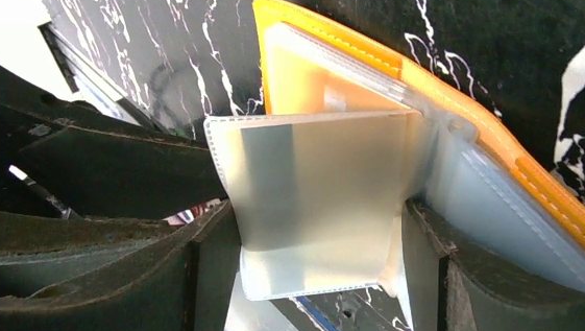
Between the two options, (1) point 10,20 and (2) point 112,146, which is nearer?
(2) point 112,146

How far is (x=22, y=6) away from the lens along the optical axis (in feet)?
1.85

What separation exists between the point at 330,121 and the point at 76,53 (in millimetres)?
488

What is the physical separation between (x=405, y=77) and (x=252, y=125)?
1.64 inches

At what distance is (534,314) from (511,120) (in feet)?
0.21

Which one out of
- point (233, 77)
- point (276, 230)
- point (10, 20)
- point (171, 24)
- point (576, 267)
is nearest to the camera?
point (576, 267)

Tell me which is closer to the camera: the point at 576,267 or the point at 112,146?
the point at 576,267

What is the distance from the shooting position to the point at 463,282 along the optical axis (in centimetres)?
8.0

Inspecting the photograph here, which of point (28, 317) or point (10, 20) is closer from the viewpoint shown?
point (28, 317)

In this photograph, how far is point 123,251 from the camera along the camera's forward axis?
0.471 ft

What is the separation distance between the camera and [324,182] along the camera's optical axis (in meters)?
0.13

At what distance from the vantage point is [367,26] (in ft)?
0.42

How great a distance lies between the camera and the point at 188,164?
19.1cm

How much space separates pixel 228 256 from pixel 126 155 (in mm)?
73

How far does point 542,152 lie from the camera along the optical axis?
0.327 ft

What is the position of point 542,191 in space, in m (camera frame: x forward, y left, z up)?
(0.092, -0.054, -0.006)

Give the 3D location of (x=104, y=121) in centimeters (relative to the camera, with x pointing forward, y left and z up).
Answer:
(18.3, 7.2, 1.7)

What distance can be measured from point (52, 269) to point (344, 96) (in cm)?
9.9

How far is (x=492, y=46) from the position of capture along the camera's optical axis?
9.7 cm

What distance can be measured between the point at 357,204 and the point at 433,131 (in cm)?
3.3

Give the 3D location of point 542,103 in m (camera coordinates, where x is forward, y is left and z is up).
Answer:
(0.093, -0.055, 0.014)

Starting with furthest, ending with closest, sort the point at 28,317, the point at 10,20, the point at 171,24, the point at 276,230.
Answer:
1. the point at 10,20
2. the point at 171,24
3. the point at 276,230
4. the point at 28,317

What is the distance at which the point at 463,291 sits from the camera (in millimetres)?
79
